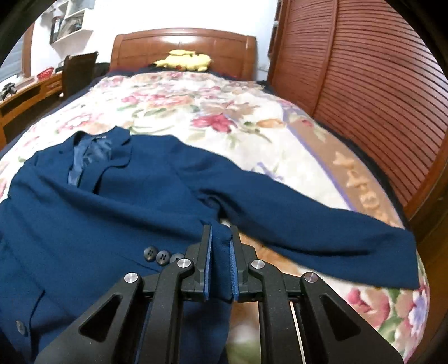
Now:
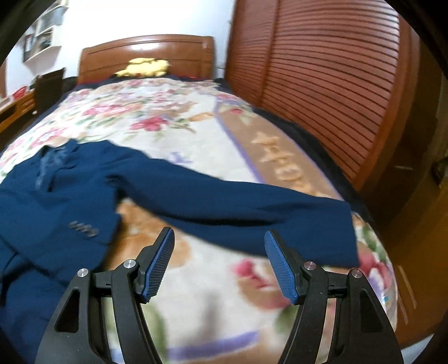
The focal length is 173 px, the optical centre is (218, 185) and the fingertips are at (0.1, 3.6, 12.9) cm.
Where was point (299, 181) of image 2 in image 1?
[378, 209]
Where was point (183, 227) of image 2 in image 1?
[301, 260]
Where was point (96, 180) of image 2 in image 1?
[181, 193]
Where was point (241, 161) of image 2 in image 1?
[331, 184]
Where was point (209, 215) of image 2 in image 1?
[328, 247]
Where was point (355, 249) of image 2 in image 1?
[417, 276]
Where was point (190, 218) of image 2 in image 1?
[310, 251]
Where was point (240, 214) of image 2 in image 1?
[351, 246]
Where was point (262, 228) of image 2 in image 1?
[360, 257]
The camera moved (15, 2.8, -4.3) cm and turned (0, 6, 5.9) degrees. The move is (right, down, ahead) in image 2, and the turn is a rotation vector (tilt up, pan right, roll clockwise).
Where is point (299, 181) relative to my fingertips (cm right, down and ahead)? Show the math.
In image 1: (378, 209)
Lens distortion: too large to triangulate
Depth ~ 31.7 cm
Right of the camera ~ 16.0 cm
Down from the camera ~ -0.9 cm
From the fingertips = (right, down, depth) - fingertips = (16.0, -0.9, 31.7) - (0.1, 3.6, 12.9) = (15.9, -4.5, 18.8) cm
Between the fingers? no
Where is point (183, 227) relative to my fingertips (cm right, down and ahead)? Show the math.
In image 1: (301, 260)
Lens distortion: too large to triangulate
Depth ~ 24.5 cm
Right of the camera ~ -5.2 cm
Down from the camera ~ 6.1 cm
From the fingertips = (right, down, depth) - fingertips = (-5.2, 6.1, 24.5) - (0.1, 3.6, 12.9) = (-5.3, 2.5, 11.6) cm
Between the fingers? no
